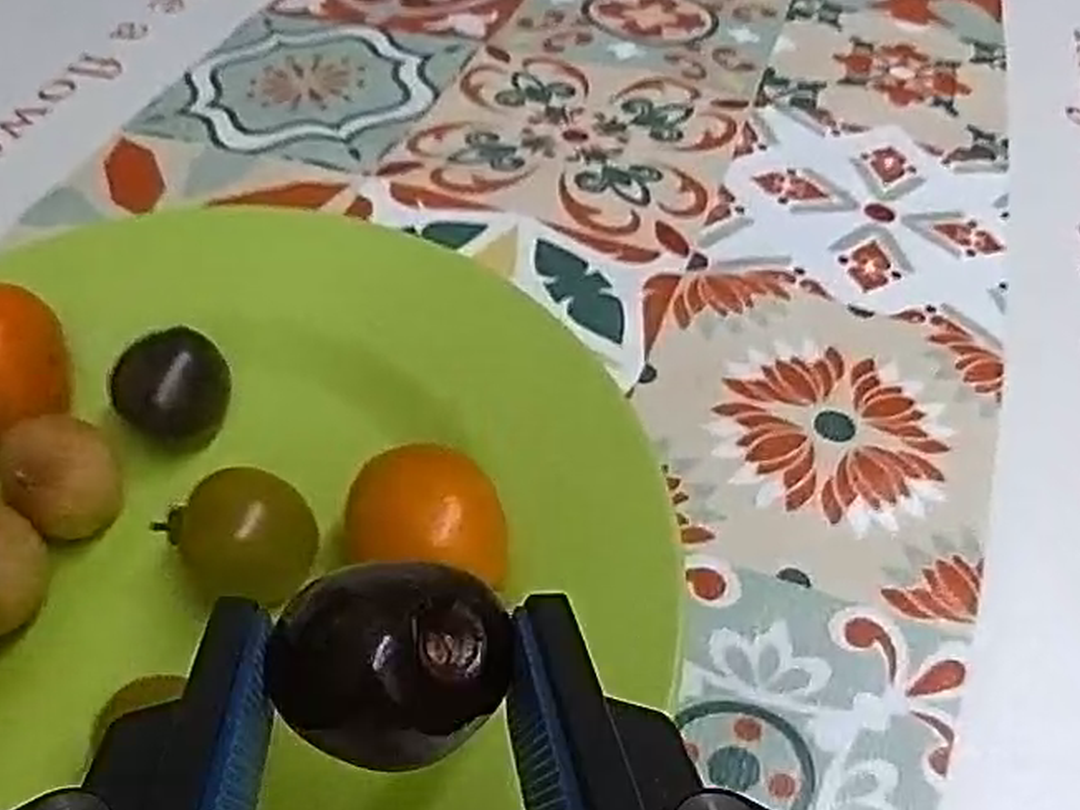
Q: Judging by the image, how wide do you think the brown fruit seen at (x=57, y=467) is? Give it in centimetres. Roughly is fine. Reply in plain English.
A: From the image, the width of the brown fruit seen at (x=57, y=467) is estimated at 3 centimetres.
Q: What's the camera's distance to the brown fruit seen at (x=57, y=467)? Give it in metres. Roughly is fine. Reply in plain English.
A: The estimated depth of the brown fruit seen at (x=57, y=467) from the camera is 0.20 metres.
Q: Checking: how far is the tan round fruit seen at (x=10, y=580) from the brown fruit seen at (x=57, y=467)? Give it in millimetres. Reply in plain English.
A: A straight line from the tan round fruit seen at (x=10, y=580) to the brown fruit seen at (x=57, y=467) would be 26 millimetres long.
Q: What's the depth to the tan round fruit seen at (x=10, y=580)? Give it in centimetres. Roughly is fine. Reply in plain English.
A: Looking through the camera, the tan round fruit seen at (x=10, y=580) is about 19 centimetres away.
